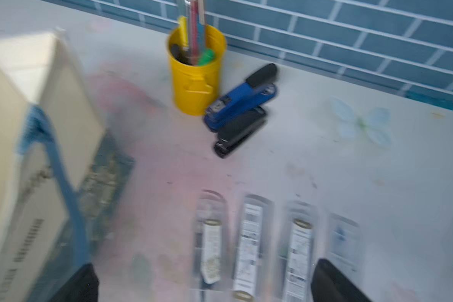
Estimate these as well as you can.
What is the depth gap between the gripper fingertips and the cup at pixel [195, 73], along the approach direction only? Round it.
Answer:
The cup at pixel [195, 73] is 0.32 m ahead.
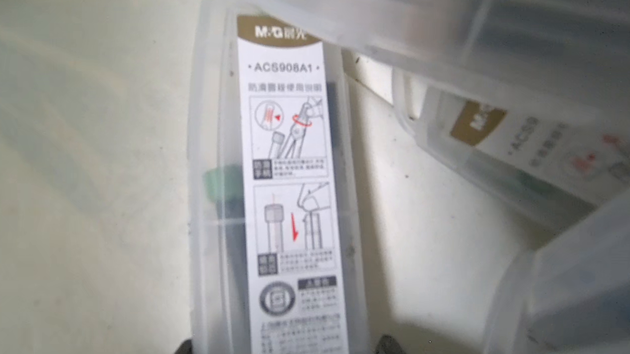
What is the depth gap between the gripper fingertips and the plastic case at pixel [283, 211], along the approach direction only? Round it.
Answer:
The plastic case at pixel [283, 211] is 0.02 m ahead.
